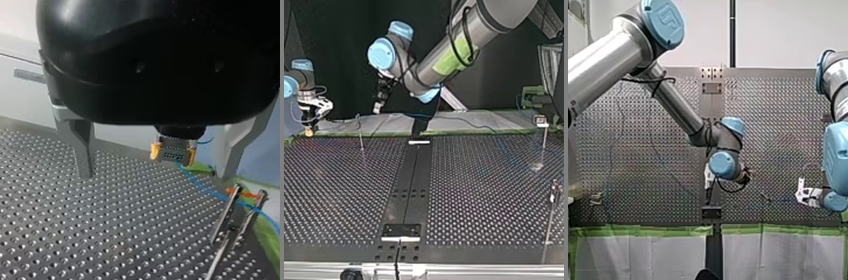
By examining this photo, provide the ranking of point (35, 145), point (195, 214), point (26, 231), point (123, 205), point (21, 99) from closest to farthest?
point (26, 231)
point (123, 205)
point (195, 214)
point (35, 145)
point (21, 99)

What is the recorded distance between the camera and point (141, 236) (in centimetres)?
49.0

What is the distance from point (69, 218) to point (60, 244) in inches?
2.29

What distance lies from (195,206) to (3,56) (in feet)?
2.707

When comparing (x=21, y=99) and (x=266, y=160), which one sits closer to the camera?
(x=266, y=160)

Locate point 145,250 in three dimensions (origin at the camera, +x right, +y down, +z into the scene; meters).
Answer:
(0.007, 0.146, 0.465)

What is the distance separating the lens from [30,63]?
1.141 m

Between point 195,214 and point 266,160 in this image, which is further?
point 266,160

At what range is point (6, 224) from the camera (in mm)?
430

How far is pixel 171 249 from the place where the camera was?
48.6cm

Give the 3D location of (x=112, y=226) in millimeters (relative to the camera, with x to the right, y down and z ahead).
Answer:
(-38, 122, 491)

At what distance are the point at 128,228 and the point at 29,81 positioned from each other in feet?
2.654

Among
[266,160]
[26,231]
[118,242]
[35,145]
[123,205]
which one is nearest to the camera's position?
[26,231]

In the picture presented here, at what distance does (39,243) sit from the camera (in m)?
0.417

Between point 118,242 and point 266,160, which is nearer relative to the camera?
point 118,242

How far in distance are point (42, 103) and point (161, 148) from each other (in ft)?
2.540

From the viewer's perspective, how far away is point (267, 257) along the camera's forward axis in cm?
53.7

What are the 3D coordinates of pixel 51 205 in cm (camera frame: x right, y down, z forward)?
(-12.4, 9.3, 49.3)

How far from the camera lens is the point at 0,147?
1.986 ft

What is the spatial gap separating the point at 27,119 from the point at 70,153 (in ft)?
1.968

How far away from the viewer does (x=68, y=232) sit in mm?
450

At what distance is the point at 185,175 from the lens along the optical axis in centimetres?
73.1

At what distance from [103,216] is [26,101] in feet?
2.580
